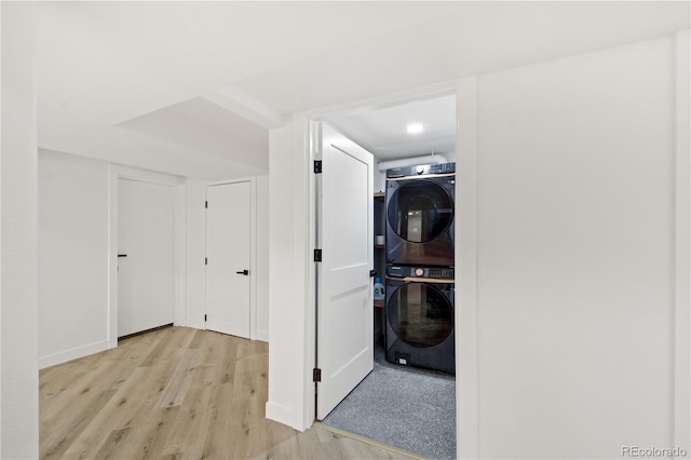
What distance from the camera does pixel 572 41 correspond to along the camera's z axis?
121 cm

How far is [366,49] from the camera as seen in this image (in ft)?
4.17

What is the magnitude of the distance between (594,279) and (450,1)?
46.4 inches

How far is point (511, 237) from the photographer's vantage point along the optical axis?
140 cm

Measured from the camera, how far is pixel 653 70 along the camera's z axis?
3.92 ft

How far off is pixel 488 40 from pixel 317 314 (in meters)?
1.69

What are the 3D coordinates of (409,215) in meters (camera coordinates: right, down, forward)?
(0.57, -0.13, 2.77)

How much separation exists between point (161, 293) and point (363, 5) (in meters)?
4.07

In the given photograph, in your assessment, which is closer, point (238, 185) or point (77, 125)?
point (77, 125)

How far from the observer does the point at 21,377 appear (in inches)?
18.9

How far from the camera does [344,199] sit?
2.27 metres

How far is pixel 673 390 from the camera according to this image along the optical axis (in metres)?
1.16

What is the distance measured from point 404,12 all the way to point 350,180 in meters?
1.42

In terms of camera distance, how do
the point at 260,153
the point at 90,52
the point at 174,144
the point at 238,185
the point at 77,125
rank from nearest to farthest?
the point at 90,52
the point at 77,125
the point at 174,144
the point at 260,153
the point at 238,185

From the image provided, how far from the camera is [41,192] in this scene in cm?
278

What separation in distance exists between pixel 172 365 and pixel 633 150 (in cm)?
355

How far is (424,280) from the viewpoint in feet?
8.73

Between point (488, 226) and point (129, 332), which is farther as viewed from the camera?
point (129, 332)

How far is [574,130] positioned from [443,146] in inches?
71.7

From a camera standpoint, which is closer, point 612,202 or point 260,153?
point 612,202

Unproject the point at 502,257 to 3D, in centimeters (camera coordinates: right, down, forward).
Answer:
(71, 13, 141)

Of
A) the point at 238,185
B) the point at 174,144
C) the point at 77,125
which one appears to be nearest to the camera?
the point at 77,125

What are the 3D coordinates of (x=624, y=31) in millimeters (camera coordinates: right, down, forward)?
(1037, -736, 1150)
